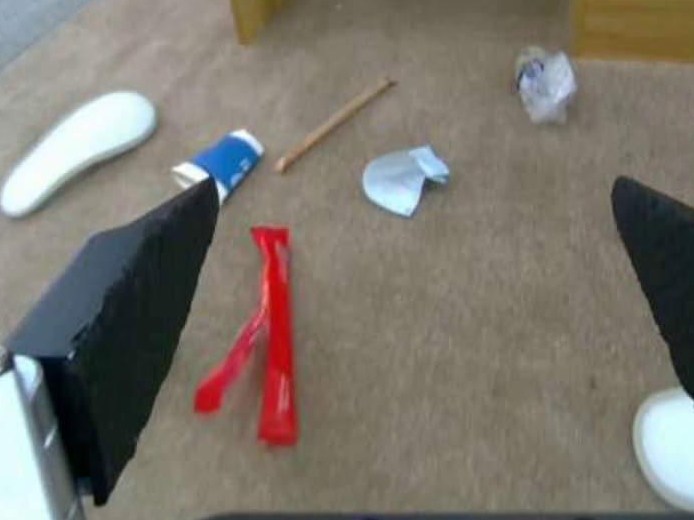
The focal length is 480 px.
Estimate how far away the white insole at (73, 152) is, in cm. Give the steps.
Real span ≈ 8.8 cm
Opposite edges: (56, 125), (84, 169)
Span in pixels = sqrt((84 - 56)^2 + (169 - 125)^2) = 52 px
Distance = focal length * real span / span in pixels = 480 * 8.8 / 52 = 81.2 cm
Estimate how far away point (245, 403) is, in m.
0.513
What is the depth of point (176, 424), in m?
0.505
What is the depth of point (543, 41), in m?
0.906
